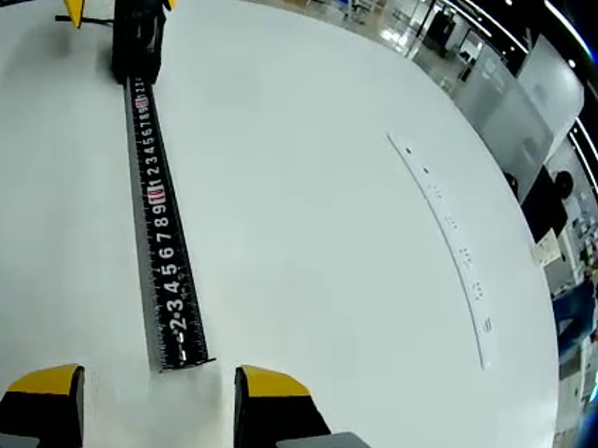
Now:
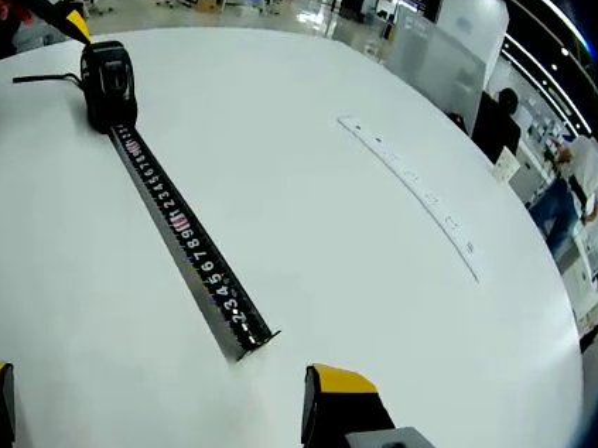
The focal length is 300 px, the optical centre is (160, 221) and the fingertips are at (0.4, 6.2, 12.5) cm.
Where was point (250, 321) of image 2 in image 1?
[189, 333]
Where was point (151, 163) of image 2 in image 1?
[153, 123]
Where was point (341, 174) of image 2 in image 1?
[372, 195]
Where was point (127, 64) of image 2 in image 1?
[158, 15]
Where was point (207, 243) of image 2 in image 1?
[175, 226]
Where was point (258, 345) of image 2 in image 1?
[187, 364]
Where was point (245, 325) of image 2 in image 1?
[182, 335]
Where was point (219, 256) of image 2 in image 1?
[183, 246]
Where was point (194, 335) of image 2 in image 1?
[124, 326]
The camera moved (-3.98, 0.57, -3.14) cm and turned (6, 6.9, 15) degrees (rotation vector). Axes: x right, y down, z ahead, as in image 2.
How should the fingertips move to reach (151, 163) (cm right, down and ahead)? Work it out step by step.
In image 1: (153, 123)
Lens distortion: small
Without the rotation = (153, 123) rotated by (-6, -6.9, -15) degrees = (97, 165)
Shift in x = 97 - 151 = -54 px
Pixels from centre = 97 - 160 = -63 px
Depth = (focal length × move right - pixels from centre × move ahead) / shift = (300 × (-3.98) - (-63) × (-3.14)) / (-54) = (-1194 - 197.82) / (-54) = -1391.82 / (-54) = 25.8 cm
Right of the camera = (x - centre x) × depth / focal length = (151 - 160) × 25.8 / 300 = -0.8 cm
Down from the camera = (y - centre y) × depth / focal length = (163 - 221) × 25.8 / 300 = -5.0 cm
From the fingertips = (right, down, depth) - fingertips = (-0.8, -5.0, 25.8) - (0.4, 6.2, 12.5) = (-1.2, -11.2, 13.3) cm
Between the fingers? no
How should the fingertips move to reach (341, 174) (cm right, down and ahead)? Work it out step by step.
In image 1: (372, 195)
Lens distortion: too large to triangulate
Depth ≈ 27.3 cm
Right of the camera ≈ 19.2 cm
Down from the camera ≈ -4.9 cm
From the fingertips = (right, down, depth) - fingertips = (19.2, -4.9, 27.3) - (0.4, 6.2, 12.5) = (18.8, -11.1, 14.8) cm
Between the fingers? no
